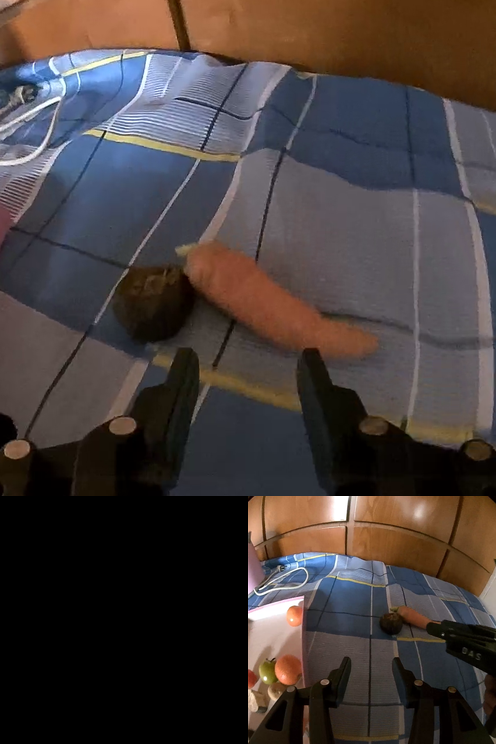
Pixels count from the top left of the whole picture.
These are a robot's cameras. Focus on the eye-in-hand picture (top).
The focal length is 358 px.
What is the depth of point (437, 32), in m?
0.257
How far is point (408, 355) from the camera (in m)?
0.155
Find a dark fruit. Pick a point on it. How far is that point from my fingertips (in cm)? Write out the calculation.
Where the fingertips would meet: at (250, 360), depth ≈ 12.9 cm
Dark fruit: at (153, 302), depth ≈ 17.2 cm
Ahead = object depth − fingertip depth = 17.2 − 12.9 = 4.3 cm
Right of the fingertips ≈ -4.7 cm
Down from the fingertips ≈ -1.7 cm
Distance = √(ahead² + right² + down²) = √(4.3² + (-4.7)² + (-1.7)²) = 6.6 cm
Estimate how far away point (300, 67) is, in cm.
34.2
